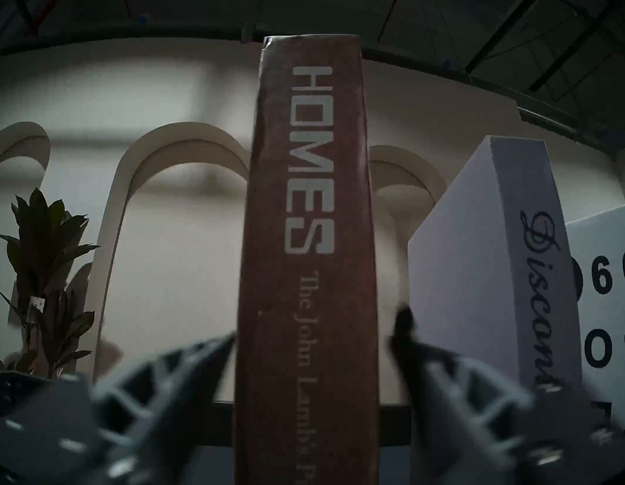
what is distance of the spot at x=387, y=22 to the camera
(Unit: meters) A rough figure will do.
~3.43 meters
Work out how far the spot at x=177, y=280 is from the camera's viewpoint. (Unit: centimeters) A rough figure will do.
~162 centimeters
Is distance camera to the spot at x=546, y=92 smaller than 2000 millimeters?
nope
